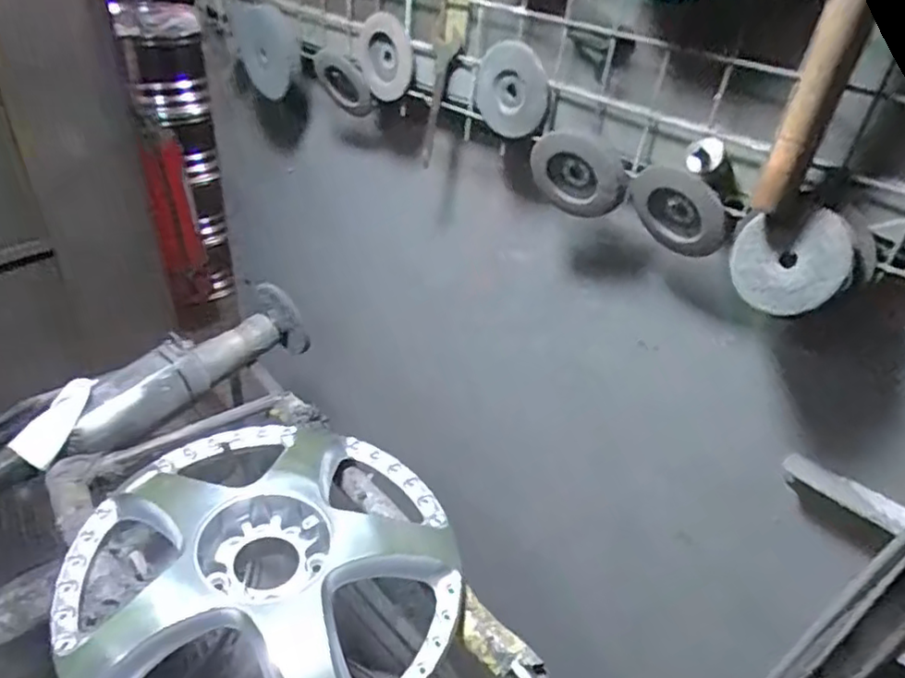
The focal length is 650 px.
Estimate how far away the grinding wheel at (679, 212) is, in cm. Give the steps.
Endpoints: (644, 169), (715, 252)
Real span ≈ 9.8 cm
Span in the image = sqrt((715 - 644)^2 + (252 - 169)^2) = 109 px
Distance = focal length * real span / span in the image = 650 * 9.8 / 109 = 58.4 cm
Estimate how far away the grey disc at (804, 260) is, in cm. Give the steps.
Endpoints: (728, 262), (854, 262)
Real span ≈ 9.8 cm
Span in the image = 854 - 728 = 126 px
Distance = focal length * real span / span in the image = 650 * 9.8 / 126 = 50.6 cm
